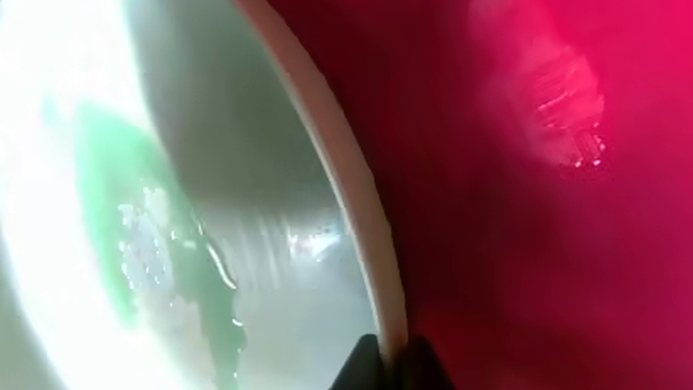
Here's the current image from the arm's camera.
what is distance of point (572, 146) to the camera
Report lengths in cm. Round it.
Approximately 8 cm.
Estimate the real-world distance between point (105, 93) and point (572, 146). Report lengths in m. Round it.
Approximately 0.12 m.
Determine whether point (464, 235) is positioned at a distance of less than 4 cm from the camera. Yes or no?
No.
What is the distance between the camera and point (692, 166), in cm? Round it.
Approximately 7 cm.
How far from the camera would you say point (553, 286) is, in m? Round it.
Approximately 0.09 m.
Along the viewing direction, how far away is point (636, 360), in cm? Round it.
Approximately 8 cm.
